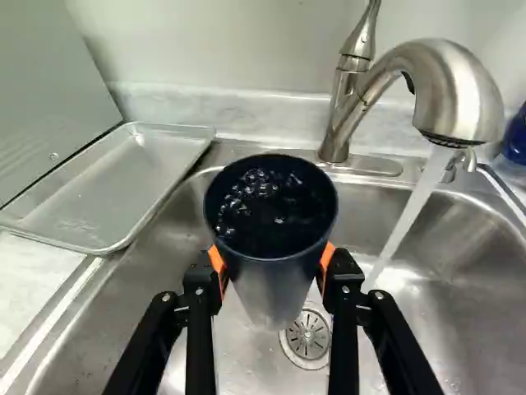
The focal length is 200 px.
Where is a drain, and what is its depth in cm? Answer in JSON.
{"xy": [306, 341], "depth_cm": 37.5}
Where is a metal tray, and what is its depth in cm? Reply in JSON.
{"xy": [88, 207], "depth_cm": 31.1}
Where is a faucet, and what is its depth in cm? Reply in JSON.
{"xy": [459, 107], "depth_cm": 11.8}
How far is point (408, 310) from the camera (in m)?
0.387
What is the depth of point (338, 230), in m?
0.433
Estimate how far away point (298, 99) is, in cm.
39.7
